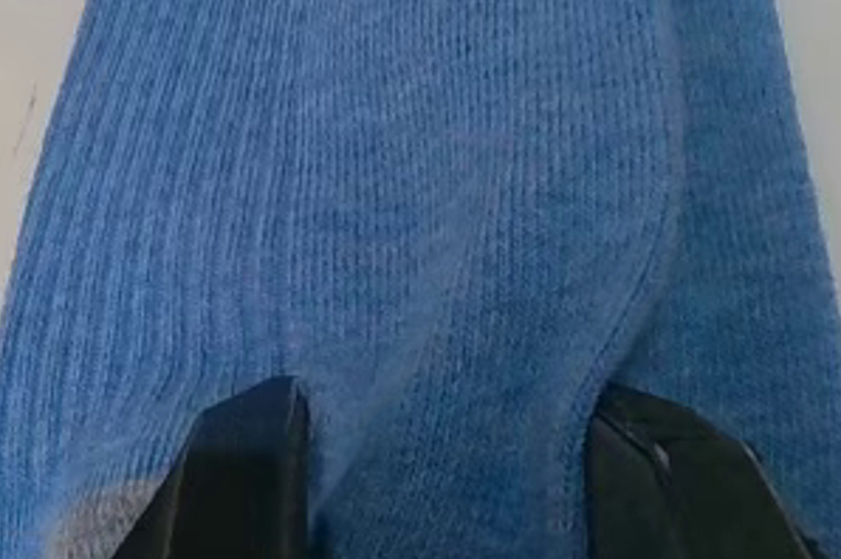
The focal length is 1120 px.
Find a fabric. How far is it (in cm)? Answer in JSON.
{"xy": [424, 136], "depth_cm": 11.4}
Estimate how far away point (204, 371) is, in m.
0.11
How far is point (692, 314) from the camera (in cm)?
10.0
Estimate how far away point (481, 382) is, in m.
0.09
